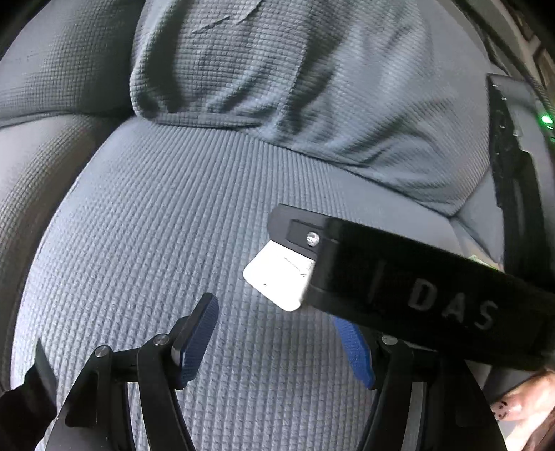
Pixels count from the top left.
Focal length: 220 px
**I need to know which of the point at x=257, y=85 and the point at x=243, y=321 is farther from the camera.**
the point at x=257, y=85

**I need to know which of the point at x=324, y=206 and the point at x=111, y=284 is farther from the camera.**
the point at x=324, y=206

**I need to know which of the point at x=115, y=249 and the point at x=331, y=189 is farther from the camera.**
the point at x=331, y=189

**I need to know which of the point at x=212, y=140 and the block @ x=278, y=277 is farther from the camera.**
the point at x=212, y=140

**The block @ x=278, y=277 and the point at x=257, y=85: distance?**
8.2 in

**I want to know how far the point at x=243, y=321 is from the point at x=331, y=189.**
7.6 in

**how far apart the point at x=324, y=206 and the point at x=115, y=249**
8.5 in

